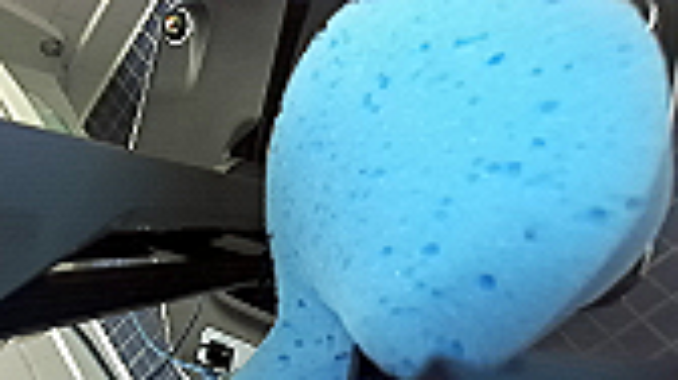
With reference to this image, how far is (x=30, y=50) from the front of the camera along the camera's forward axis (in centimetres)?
81.4

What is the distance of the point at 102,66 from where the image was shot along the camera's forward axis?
988 mm

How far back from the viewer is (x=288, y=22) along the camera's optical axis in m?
0.48

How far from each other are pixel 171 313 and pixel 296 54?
15.76 inches

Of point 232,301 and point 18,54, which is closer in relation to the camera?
point 232,301

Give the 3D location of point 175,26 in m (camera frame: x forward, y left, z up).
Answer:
(0.519, 0.227, 0.247)

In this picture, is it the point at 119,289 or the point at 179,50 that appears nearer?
the point at 119,289

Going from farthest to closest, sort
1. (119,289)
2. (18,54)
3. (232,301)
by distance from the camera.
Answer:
(18,54) > (232,301) > (119,289)

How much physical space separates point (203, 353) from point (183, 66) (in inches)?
16.11

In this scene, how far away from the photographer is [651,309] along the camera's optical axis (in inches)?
18.45

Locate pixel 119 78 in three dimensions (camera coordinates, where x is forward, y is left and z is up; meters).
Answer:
(1.013, 0.607, 0.331)

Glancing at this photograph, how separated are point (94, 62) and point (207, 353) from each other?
90.4cm

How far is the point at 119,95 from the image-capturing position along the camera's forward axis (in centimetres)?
101.5

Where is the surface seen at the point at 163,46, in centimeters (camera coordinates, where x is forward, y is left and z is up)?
(54.0, 25.5, 22.6)

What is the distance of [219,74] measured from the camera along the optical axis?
503 millimetres

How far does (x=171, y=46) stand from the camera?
534 mm

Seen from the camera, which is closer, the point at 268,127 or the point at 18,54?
the point at 268,127

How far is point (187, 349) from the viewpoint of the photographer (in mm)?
474

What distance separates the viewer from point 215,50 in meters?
0.51

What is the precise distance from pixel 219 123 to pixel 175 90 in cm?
10.6

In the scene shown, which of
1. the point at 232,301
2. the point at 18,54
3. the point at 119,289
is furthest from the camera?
the point at 18,54

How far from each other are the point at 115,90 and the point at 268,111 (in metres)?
0.79

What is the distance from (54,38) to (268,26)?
689 mm
